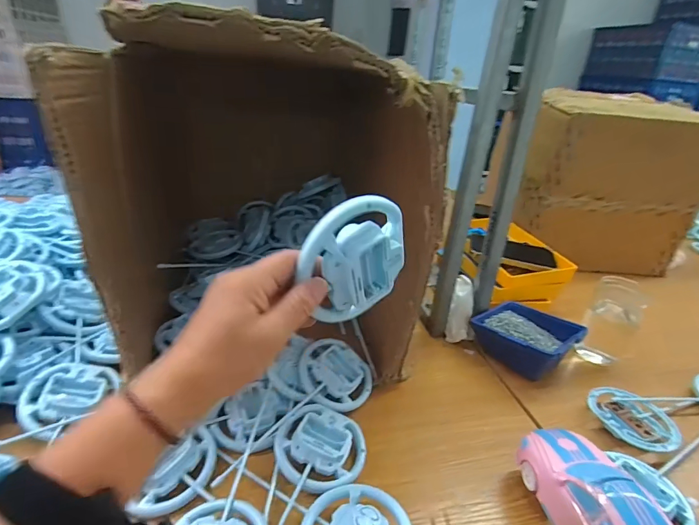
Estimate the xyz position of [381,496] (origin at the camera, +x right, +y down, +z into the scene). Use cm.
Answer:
(3.3, 23.8, 40.5)

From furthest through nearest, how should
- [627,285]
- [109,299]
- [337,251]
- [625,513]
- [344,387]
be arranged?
[627,285] → [344,387] → [109,299] → [625,513] → [337,251]

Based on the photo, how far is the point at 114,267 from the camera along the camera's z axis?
1.477 feet

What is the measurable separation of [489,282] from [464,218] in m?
0.124

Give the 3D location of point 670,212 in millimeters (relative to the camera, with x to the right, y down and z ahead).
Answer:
(687, -107, 852)

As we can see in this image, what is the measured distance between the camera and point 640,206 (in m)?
0.888

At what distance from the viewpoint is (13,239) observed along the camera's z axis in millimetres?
617

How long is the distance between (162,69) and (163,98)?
48 mm

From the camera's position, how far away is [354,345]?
66.3 centimetres

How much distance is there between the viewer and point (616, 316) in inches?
25.66

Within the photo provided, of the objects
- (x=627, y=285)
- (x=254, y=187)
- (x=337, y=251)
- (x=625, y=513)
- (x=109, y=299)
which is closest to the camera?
(x=337, y=251)

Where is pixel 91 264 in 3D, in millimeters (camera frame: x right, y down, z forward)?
(-266, 2, 409)

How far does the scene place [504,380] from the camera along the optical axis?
0.606 metres

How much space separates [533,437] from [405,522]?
16.9cm

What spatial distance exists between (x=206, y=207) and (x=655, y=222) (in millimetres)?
989

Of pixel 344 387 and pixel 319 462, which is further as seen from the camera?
pixel 344 387

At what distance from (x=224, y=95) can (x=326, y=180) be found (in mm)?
251

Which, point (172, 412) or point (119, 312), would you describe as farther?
point (119, 312)

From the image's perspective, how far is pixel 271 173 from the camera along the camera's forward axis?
849 millimetres

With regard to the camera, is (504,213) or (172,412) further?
(504,213)

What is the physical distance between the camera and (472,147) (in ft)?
1.834

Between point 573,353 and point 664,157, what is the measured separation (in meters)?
0.455

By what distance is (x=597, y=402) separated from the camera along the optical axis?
53.8 centimetres
